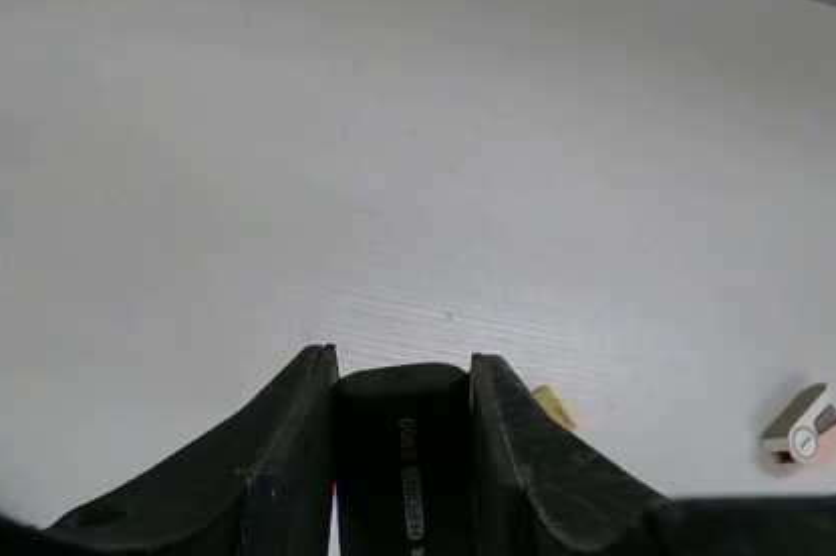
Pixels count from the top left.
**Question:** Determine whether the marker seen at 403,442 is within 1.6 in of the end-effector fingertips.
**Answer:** yep

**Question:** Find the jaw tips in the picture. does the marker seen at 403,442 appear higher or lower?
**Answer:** lower

